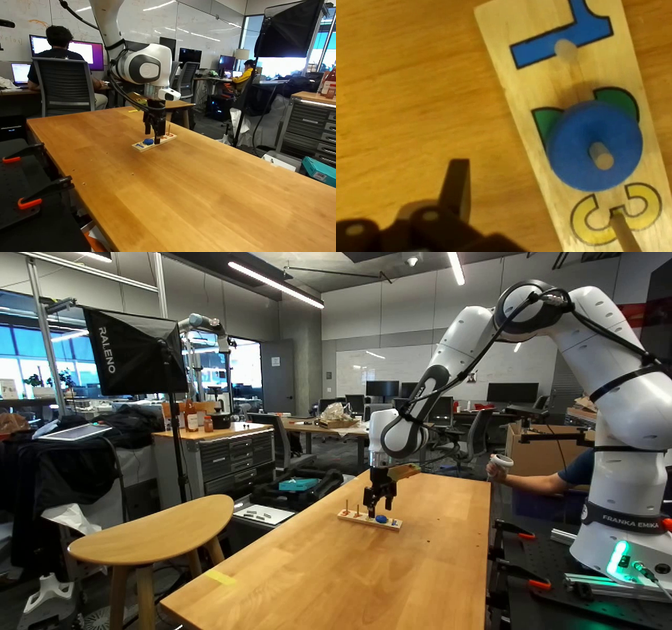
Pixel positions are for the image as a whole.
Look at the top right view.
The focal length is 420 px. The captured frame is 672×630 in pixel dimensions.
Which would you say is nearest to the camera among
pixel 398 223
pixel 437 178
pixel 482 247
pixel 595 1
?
pixel 482 247

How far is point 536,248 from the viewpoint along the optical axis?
0.628 ft

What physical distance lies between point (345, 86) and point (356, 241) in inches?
3.34

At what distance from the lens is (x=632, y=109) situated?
0.551 ft

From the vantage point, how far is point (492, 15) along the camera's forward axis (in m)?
0.156

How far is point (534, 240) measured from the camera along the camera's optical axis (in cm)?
19.0

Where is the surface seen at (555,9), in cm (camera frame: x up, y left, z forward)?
(4.3, -1.9, 15.5)

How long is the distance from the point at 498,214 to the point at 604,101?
69mm

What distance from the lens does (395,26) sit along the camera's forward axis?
0.527ft

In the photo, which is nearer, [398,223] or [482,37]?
[398,223]

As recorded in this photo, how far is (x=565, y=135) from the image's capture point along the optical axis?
157mm

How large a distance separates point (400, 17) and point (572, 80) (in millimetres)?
70

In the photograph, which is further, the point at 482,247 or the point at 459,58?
the point at 459,58

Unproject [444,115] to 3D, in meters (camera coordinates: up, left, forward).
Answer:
(0.004, 0.025, 0.172)

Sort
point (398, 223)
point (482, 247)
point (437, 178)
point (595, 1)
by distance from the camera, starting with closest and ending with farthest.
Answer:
point (482, 247) < point (398, 223) < point (595, 1) < point (437, 178)

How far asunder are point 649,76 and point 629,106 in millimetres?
15

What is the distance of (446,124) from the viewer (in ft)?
0.569

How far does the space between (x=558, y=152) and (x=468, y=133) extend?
0.040 metres

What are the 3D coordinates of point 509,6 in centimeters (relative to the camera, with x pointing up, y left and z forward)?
(4.4, -0.2, 15.4)

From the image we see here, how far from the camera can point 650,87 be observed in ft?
0.560

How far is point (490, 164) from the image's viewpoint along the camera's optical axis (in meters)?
0.179

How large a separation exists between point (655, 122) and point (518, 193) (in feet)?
0.217
